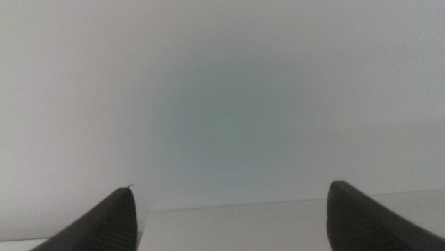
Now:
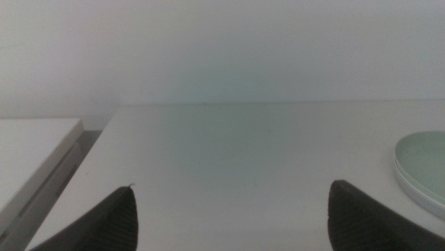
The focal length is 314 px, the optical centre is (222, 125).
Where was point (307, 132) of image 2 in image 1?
[323, 240]
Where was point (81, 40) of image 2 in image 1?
[116, 163]
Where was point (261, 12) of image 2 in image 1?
[272, 129]
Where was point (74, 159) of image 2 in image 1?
out of view
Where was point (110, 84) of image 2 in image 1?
[143, 194]
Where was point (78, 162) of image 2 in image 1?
out of view
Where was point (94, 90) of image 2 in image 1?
hidden
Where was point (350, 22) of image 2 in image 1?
[355, 130]
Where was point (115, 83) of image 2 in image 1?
[146, 192]
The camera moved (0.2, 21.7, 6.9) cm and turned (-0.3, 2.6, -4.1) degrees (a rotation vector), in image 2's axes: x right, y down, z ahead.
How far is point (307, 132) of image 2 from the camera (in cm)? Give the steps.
Same point in image 1: (323, 240)
Lens distortion: small
Corrected for the turn = (323, 240) rotated by (0.3, -2.6, 4.1) degrees = (299, 243)
Disparity in y = 243 - 132 = 111 px
Pixels from centre = 243 - 125 = 118 px
Depth = (focal length * move down - pixels from centre * move ahead) / disparity = (314 * 21.7 - 118 * 6.9) / 111 = (6813.8 - 814.2) / 111 = 5999.6 / 111 = 54.1 cm
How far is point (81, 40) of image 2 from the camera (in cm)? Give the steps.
Same point in image 1: (116, 163)
Lens distortion: small
Corrected for the turn = (116, 163) rotated by (0.3, -2.6, 4.1) degrees = (97, 154)
Disparity in y = 154 - 40 = 114 px
Pixels from centre = 154 - 125 = 29 px
Depth = (focal length * move down - pixels from centre * move ahead) / disparity = (314 * 21.7 - 29 * 6.9) / 114 = (6813.8 - 200.1) / 114 = 6613.7 / 114 = 58.0 cm
